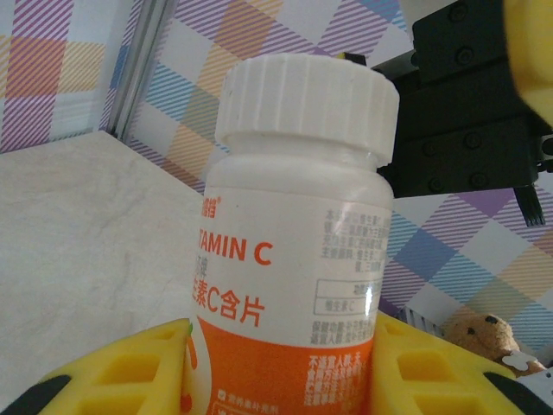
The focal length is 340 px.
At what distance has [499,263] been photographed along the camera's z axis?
2.119 feet

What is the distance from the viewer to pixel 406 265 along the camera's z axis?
27.36 inches

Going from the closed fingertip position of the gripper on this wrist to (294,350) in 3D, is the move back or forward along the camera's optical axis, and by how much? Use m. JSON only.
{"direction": "back", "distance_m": 0.030}

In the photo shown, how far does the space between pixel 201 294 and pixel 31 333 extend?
13.82 inches

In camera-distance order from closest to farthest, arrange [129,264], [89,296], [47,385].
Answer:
1. [47,385]
2. [89,296]
3. [129,264]

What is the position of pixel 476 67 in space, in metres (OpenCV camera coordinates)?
(0.072, -0.049, 0.117)

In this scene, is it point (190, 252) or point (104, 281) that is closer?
point (104, 281)

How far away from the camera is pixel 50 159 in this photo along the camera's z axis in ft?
1.757

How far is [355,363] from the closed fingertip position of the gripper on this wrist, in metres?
0.029

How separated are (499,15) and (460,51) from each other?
0.014 metres

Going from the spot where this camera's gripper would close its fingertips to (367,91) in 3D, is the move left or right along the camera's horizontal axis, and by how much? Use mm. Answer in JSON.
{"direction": "right", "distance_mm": 17}

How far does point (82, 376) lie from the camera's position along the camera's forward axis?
0.213 feet

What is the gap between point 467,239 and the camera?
2.116ft

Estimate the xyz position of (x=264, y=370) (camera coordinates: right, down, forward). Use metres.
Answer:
(-0.001, 0.030, 0.063)

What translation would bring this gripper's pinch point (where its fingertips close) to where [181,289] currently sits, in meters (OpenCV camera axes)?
(-0.124, 0.075, 0.370)

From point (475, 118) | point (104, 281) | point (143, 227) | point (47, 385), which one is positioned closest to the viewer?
point (47, 385)

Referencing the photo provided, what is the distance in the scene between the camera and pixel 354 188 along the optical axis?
2.52 inches

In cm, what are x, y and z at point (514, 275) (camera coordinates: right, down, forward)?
(46.9, 12.9, 64.8)

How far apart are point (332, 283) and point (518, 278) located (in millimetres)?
756

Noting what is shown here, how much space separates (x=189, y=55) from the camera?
65.5 centimetres

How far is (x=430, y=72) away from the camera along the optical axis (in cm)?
12.7

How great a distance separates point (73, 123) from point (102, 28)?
0.576ft

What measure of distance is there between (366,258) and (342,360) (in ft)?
0.068

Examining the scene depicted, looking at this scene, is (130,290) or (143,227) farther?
(143,227)

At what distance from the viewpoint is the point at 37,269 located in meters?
0.381

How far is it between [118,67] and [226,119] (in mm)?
691

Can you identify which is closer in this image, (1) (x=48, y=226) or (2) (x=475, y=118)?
(2) (x=475, y=118)
